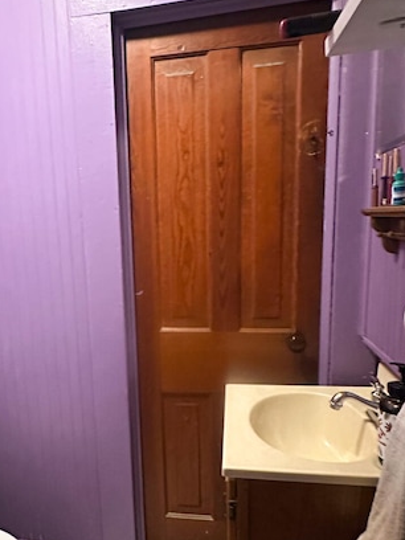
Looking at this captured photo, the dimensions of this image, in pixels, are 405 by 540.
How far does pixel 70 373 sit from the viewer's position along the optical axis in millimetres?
1631

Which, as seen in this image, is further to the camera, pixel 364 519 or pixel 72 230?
pixel 72 230

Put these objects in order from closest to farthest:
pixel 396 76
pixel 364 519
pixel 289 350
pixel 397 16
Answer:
pixel 397 16 < pixel 364 519 < pixel 396 76 < pixel 289 350

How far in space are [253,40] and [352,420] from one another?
1.20 metres

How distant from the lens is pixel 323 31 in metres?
0.96

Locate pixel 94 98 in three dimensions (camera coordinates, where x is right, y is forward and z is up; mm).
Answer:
(-364, 1526, 547)

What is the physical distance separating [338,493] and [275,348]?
2.23 ft

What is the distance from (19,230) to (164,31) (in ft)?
2.71

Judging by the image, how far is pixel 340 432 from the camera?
4.54ft

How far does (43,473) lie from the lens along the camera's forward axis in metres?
1.68

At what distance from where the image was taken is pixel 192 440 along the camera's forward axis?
5.61ft

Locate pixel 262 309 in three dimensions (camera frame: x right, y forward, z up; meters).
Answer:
(0.19, 1.65, -0.15)

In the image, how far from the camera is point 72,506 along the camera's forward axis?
168cm

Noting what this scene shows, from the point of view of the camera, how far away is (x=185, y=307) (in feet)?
5.50

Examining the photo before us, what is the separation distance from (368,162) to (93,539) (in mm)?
1661

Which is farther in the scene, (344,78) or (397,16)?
(344,78)

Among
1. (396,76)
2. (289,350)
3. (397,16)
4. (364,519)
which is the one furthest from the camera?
(289,350)

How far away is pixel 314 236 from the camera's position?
63.6 inches

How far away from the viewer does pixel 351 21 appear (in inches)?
28.0

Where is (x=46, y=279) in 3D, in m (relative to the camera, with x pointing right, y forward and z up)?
(-0.57, 1.60, -0.04)

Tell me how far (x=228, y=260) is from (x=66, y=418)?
0.84m

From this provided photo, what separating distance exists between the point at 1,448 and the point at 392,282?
1500 mm

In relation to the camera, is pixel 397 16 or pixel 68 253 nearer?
pixel 397 16
